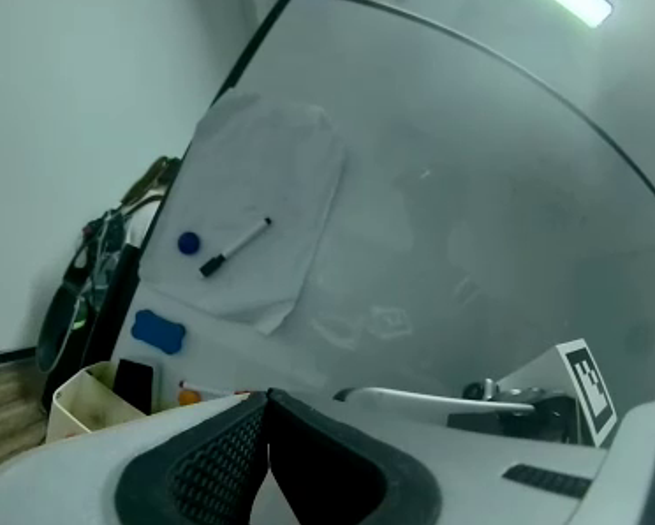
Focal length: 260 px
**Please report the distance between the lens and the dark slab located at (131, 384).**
The distance from the camera to the dark slab located at (131, 384) is 25.2 cm.

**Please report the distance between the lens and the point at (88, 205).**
The distance from the camera to the point at (88, 205) is 114.0 cm.

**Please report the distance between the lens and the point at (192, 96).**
The distance from the camera to the point at (192, 96) is 168.2 cm.

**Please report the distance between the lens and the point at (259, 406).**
The distance from the camera to the point at (259, 406) is 8.9 cm.

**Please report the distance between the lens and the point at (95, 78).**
The distance from the camera to the point at (95, 78) is 88.6 cm.

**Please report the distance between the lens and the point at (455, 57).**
The distance from the camera to the point at (455, 57) is 40.1 cm.

